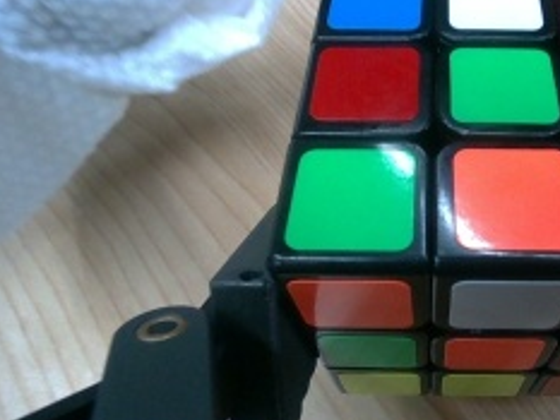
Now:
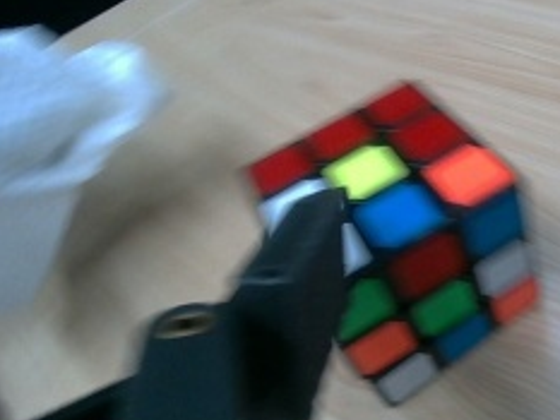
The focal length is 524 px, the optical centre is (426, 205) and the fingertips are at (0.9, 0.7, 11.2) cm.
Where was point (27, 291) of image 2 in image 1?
[37, 206]
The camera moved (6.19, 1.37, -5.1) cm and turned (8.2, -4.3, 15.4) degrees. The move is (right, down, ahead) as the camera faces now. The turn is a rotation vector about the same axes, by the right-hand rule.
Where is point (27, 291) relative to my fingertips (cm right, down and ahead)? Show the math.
Same point in image 1: (37, 206)
Lens distortion: small
Without the rotation = (37, 206) rotated by (-8.2, 4.3, -15.4) degrees = (110, 375)
Disparity in y = 375 - 291 = 84 px
Pixels from centre = 375 - 205 = 170 px
Depth = (focal length · move down - pixels from centre · move ahead) / disparity = (524 · 1.37 - 170 · (-5.1)) / 84 = (717.88 - (-867)) / 84 = 1584.88 / 84 = 18.9 cm
Right of the camera ≈ -14.6 cm
Down from the camera ≈ 3.1 cm
From the fingertips = (right, down, depth) - fingertips = (-14.6, 3.1, 18.9) - (0.9, 0.7, 11.2) = (-15.5, 2.4, 7.7) cm
If I closed now, would that point be between the fingertips? no
